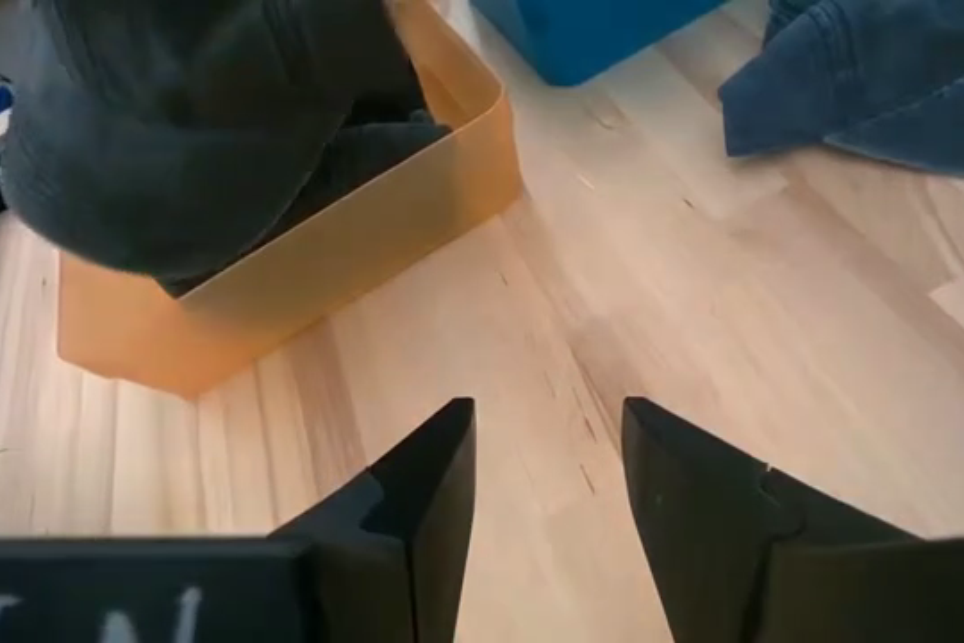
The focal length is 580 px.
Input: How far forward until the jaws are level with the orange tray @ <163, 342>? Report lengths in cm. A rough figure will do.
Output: 17cm from the fingertips.
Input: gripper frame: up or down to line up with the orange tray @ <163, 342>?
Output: The gripper should go down.
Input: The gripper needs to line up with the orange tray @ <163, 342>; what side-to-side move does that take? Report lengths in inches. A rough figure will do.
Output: Looks like 7in to the left.
